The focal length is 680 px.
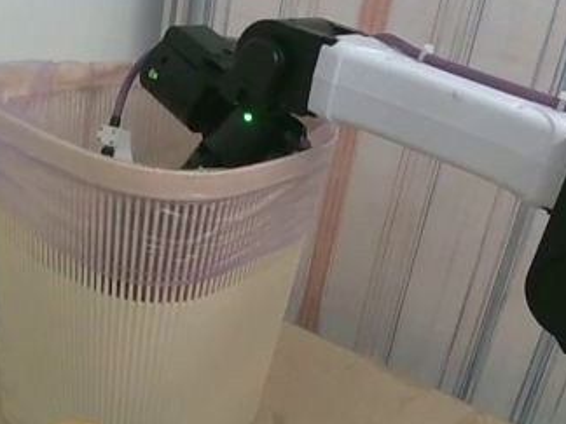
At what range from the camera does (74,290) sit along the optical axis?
495 millimetres

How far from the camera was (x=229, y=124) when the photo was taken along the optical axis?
49.2cm

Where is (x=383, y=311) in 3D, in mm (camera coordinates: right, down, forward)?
(128, 126, 860)

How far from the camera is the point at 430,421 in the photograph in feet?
2.357

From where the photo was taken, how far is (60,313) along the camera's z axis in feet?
1.683

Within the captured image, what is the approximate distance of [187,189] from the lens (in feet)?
1.444

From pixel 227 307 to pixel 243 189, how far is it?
105 mm

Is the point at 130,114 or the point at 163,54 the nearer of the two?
the point at 163,54

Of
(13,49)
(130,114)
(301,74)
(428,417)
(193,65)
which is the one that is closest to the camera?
(301,74)

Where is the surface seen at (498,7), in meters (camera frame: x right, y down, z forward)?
(0.227, -0.215, 0.693)

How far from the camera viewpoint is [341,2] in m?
0.781

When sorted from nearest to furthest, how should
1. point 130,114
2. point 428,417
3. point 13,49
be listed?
point 130,114
point 428,417
point 13,49

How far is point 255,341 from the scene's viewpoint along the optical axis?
0.583 meters

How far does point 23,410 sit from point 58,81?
11.20 inches

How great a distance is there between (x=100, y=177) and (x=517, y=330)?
0.535 meters

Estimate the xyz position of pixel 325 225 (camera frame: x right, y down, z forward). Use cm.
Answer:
(5.6, 1.8, 87.0)

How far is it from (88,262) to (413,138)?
0.770 ft

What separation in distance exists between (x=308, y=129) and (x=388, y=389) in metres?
0.351

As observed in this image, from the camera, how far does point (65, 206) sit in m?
0.469

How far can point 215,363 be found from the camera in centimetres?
54.6

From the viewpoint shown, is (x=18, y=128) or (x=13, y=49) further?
(x=13, y=49)

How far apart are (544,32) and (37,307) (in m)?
0.541

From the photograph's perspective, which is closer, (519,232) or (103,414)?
(103,414)
